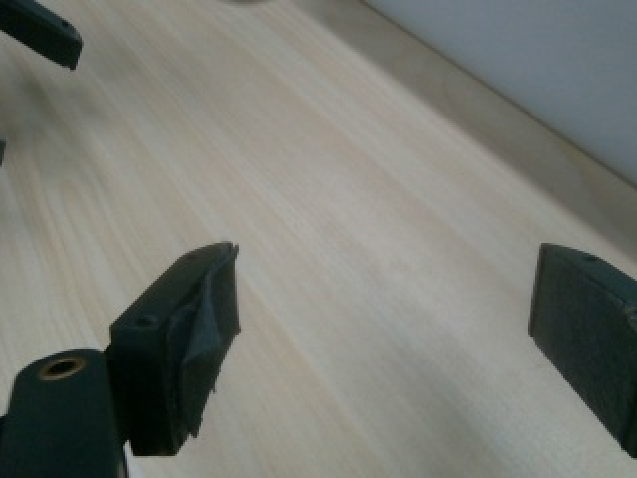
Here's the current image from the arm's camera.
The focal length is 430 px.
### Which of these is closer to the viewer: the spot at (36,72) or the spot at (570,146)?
the spot at (570,146)

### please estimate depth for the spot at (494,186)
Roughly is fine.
~7 inches

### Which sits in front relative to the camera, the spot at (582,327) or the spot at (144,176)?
the spot at (582,327)

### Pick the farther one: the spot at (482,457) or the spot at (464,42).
the spot at (464,42)

